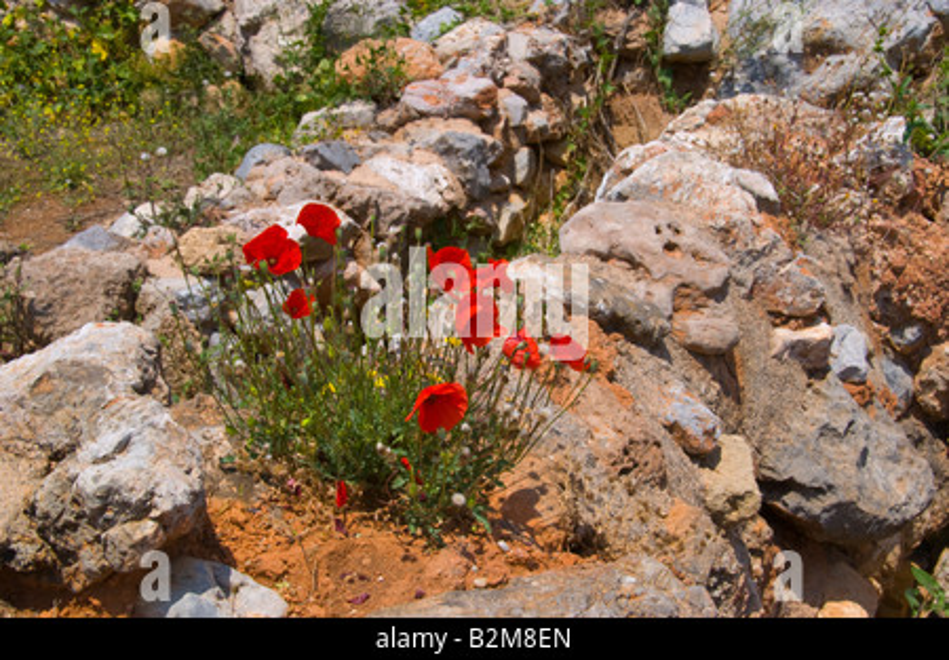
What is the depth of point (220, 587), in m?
2.184
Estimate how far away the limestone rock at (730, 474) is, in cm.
343.2
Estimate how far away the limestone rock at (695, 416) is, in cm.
351.8
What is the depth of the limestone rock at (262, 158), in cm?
503.9
